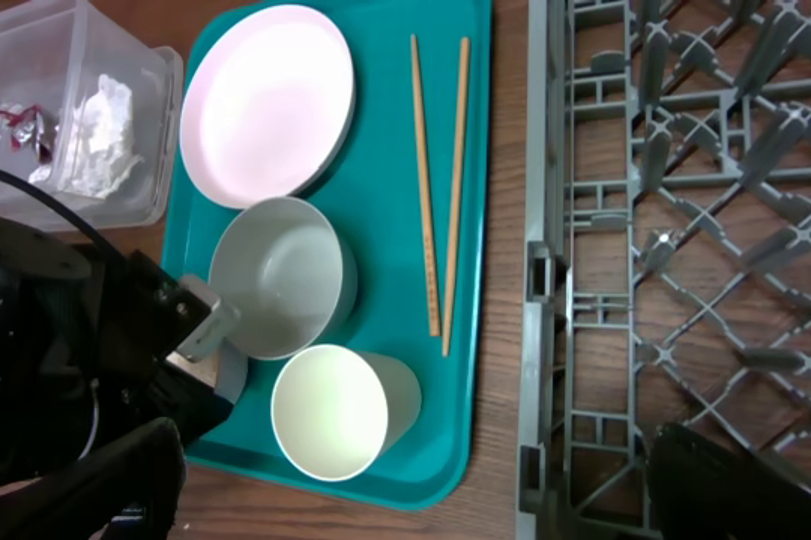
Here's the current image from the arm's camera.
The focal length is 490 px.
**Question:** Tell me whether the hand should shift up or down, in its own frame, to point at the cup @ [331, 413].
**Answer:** Down.

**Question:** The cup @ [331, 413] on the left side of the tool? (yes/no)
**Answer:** Yes.

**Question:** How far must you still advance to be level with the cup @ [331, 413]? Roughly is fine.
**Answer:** About 0.16 metres.

